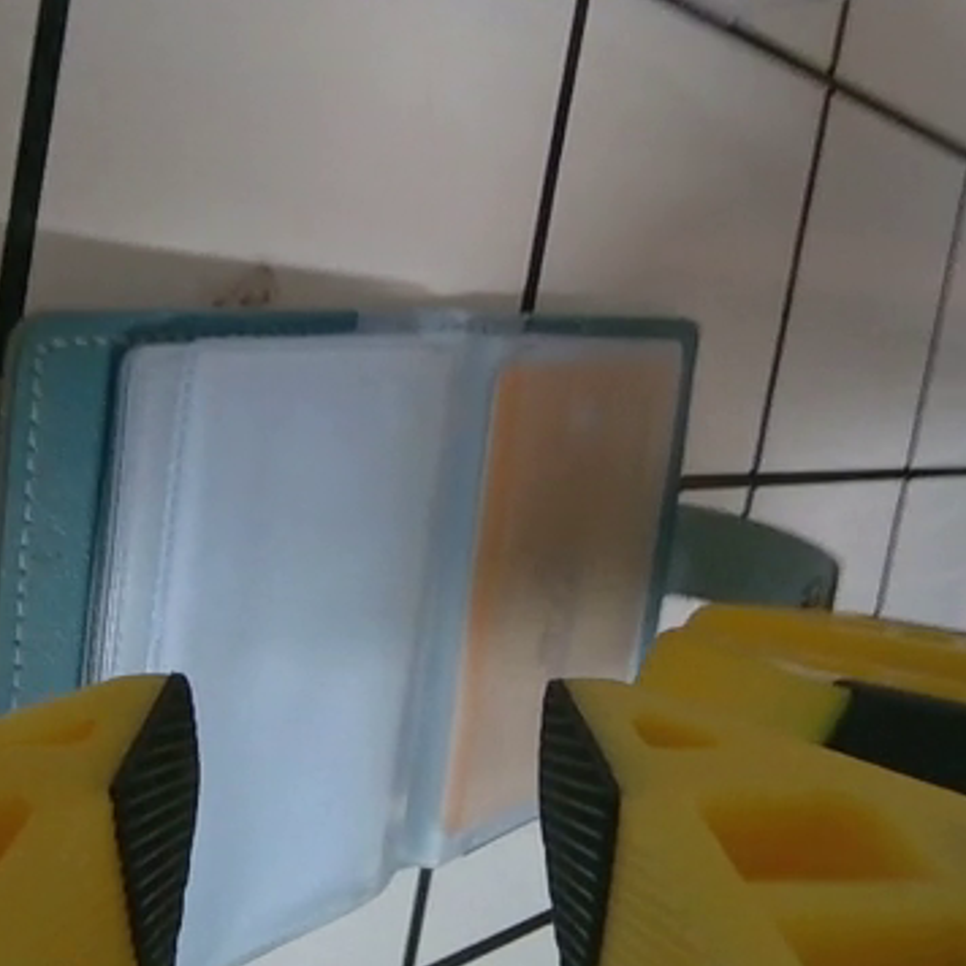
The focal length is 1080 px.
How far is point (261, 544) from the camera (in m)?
0.146
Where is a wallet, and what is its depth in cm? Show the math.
Pixel: (373, 525)
Endpoints: (324, 922), (342, 312)
Size in pixels = sqrt((342 - 324)^2 + (922 - 312)^2) = 610 px
Actual size ≈ 9.8 cm
Distance = focal length * actual size / size in pixels = 1080 * 9.8 / 610 = 17.4 cm
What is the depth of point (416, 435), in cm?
16.5
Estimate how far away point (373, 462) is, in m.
0.159
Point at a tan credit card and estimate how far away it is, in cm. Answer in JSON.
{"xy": [584, 424], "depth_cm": 19.9}
